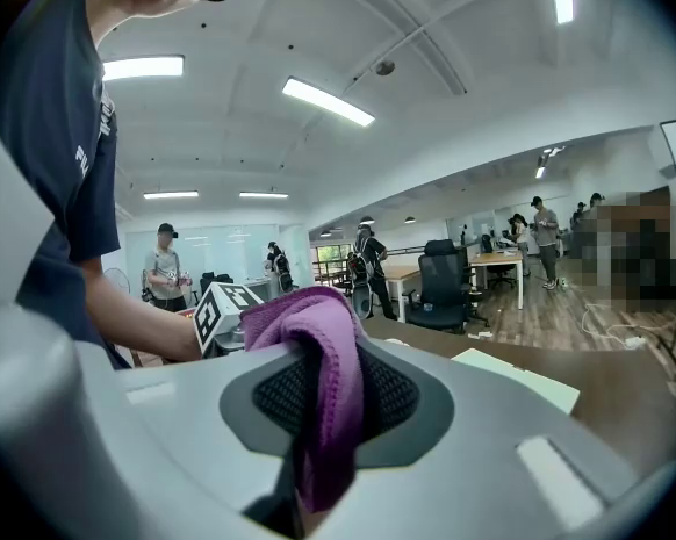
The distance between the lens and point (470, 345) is 53 cm.
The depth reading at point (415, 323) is 159 cm.
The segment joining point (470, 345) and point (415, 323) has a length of 111 cm.
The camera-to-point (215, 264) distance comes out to 437 cm.
